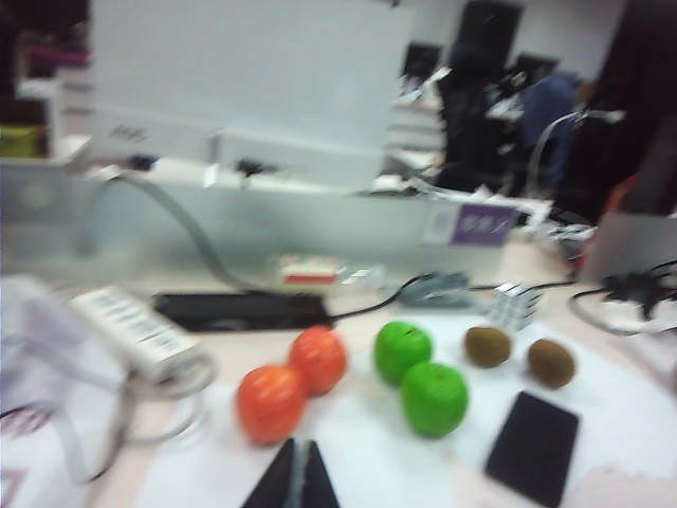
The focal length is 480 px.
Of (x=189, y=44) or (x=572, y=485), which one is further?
(x=189, y=44)

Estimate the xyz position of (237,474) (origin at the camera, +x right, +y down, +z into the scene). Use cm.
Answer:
(-10.6, 21.2, 46.5)

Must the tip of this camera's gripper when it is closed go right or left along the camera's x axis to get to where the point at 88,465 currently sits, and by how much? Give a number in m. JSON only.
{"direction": "left", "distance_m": 0.218}

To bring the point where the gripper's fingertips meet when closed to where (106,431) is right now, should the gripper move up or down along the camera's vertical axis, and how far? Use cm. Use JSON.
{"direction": "down", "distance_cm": 12.8}

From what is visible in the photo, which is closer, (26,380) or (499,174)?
(26,380)

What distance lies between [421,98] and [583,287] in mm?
3374

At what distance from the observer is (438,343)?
0.734m

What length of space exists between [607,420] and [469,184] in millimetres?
1457

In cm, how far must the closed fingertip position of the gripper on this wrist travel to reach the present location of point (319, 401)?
50.0

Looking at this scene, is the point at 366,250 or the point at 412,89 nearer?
the point at 366,250

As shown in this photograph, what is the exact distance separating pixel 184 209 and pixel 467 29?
18.979 ft

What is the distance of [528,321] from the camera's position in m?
0.820

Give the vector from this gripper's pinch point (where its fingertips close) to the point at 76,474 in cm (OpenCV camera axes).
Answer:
(-22.3, 15.0, 31.8)

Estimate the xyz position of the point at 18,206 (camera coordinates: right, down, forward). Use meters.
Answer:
(-0.455, -0.067, 0.667)

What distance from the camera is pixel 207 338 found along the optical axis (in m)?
0.656

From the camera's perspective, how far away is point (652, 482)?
53.7cm

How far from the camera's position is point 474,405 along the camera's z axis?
0.613 m

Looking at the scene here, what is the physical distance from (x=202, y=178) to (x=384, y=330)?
49.6 centimetres

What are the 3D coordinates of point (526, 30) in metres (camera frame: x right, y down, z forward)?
(2.056, -2.589, 5.556)

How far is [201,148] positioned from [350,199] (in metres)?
0.308

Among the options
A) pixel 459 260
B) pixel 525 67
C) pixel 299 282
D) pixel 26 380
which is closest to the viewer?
pixel 26 380

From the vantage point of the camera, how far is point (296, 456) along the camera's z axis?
88 mm

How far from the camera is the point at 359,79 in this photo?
2.816ft

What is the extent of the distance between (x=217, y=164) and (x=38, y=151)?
1.088 ft

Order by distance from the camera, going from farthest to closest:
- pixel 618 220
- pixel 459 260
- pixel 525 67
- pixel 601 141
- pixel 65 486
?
pixel 525 67
pixel 601 141
pixel 618 220
pixel 459 260
pixel 65 486

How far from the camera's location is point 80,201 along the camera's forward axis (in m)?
0.685

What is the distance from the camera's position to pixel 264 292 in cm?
77.5
